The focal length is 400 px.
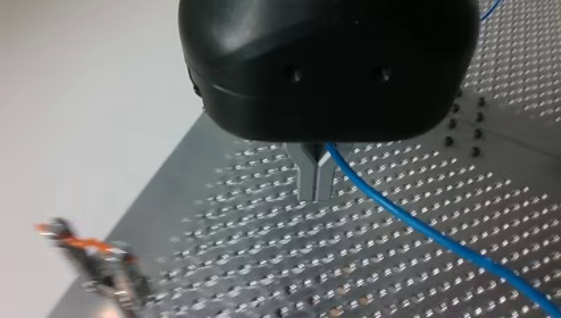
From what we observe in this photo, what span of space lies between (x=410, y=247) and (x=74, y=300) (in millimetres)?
278

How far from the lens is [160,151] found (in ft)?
1.309

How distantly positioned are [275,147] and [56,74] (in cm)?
26.4

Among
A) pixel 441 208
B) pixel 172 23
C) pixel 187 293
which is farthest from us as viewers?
pixel 172 23

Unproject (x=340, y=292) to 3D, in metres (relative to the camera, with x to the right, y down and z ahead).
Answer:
(0.046, 0.099, 0.329)

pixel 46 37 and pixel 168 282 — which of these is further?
pixel 46 37

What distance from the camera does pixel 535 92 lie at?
0.532 m

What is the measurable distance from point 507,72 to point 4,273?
0.610 metres

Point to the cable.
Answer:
[424,229]

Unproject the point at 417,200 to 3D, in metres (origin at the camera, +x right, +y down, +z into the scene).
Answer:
(0.130, 0.029, 0.396)

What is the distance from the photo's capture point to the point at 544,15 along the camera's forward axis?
0.665 m

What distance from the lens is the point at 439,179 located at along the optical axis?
1.383 ft

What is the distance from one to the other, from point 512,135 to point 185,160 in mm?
374

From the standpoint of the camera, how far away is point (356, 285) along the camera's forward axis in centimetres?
33.5

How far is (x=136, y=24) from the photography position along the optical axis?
0.537 meters

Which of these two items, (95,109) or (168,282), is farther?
(95,109)

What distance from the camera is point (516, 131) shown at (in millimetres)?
478

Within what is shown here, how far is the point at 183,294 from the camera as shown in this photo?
31.0cm
